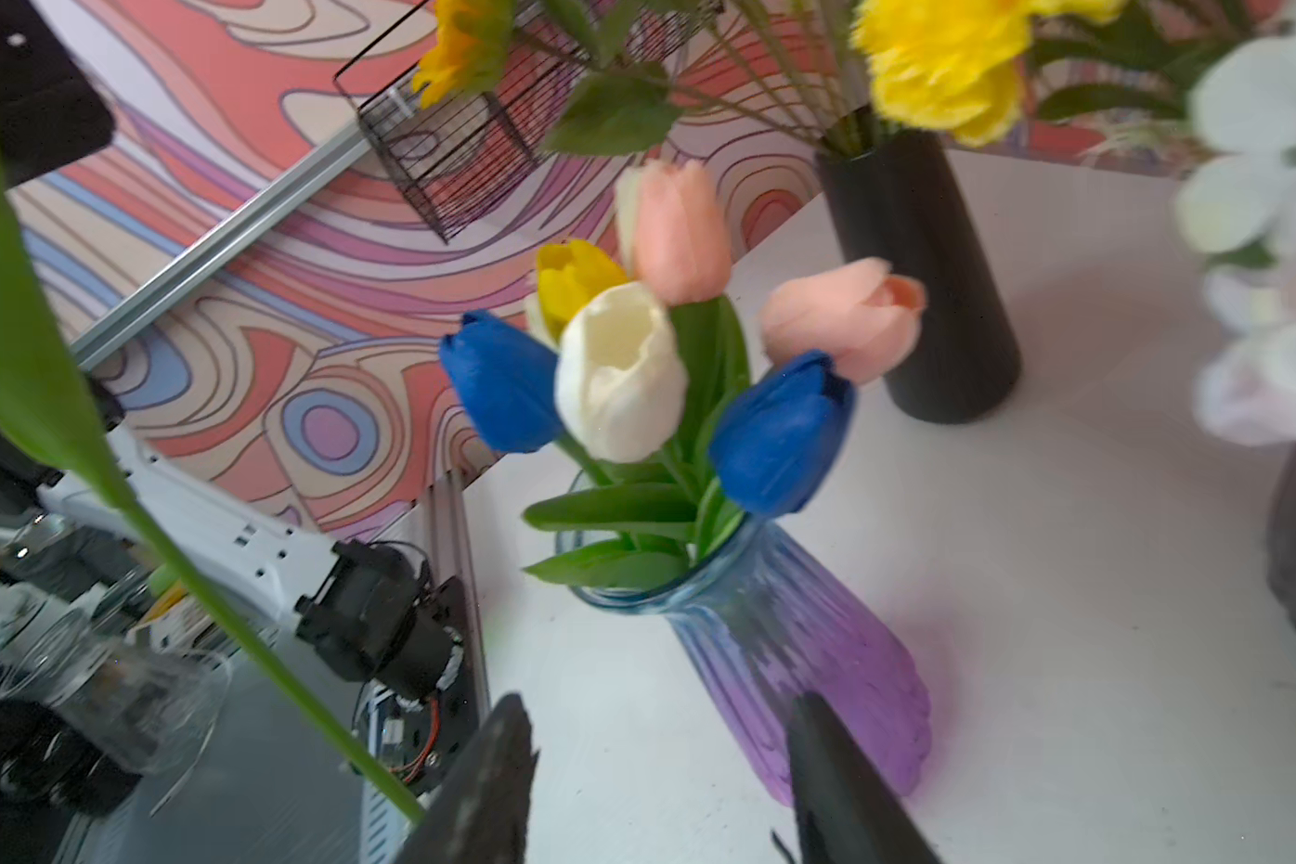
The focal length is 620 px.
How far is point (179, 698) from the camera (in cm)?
74.8
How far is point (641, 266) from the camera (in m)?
0.21
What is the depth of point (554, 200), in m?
0.78
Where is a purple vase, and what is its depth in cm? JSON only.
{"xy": [798, 626], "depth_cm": 28.3}
